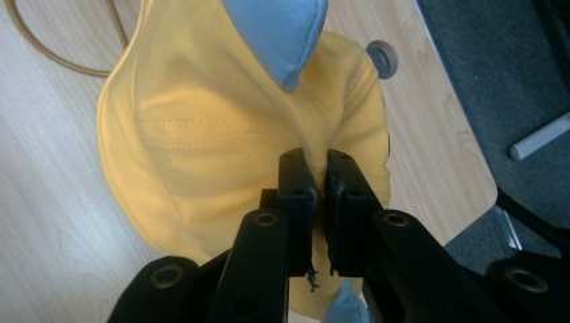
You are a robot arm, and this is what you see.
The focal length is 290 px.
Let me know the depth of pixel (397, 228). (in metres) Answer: 0.069m
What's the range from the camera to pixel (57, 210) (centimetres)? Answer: 26.0cm
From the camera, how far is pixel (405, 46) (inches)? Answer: 15.0in
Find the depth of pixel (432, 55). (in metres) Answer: 0.392m
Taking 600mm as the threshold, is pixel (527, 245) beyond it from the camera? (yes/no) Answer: Yes
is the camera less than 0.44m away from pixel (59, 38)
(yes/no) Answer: Yes
